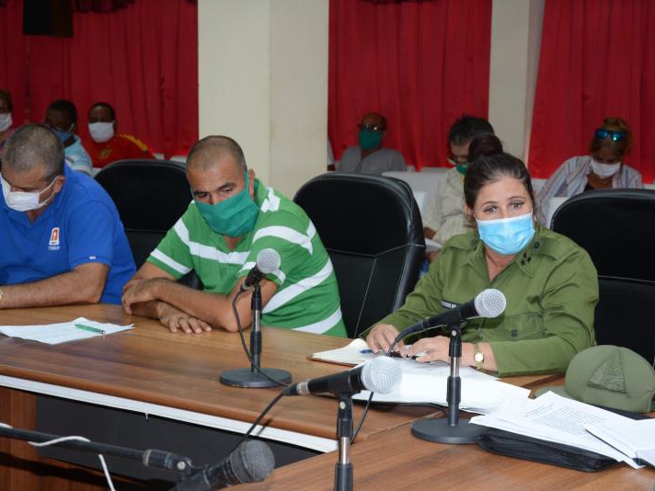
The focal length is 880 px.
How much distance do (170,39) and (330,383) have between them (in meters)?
7.65

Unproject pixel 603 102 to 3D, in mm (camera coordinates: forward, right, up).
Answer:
(6379, 2001, 1039)

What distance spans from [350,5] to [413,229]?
5.25 meters

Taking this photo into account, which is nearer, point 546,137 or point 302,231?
point 302,231

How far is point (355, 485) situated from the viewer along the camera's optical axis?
4.39 ft

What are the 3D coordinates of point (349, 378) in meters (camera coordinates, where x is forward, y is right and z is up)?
(1.05, 0.03, -0.16)

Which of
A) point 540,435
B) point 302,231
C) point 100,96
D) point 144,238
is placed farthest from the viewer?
point 100,96

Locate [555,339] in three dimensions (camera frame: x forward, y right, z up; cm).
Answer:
(205, 53, -22)

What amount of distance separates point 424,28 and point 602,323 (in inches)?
205

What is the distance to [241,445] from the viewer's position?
0.85 m

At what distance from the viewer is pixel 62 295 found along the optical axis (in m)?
2.76

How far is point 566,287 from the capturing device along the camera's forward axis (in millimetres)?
2150

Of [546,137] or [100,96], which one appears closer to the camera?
[546,137]

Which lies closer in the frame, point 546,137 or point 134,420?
point 134,420

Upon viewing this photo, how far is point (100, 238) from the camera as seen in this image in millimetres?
2879

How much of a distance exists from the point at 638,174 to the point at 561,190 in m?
0.48

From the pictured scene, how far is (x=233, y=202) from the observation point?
2.50m

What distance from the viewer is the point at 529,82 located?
21.2ft

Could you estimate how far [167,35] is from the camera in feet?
27.1

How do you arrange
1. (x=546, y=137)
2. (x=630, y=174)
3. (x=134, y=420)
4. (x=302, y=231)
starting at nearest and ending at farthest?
(x=134, y=420), (x=302, y=231), (x=630, y=174), (x=546, y=137)

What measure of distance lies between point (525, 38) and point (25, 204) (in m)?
4.48

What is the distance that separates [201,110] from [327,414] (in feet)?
10.2

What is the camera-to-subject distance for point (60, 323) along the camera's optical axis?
99.2 inches
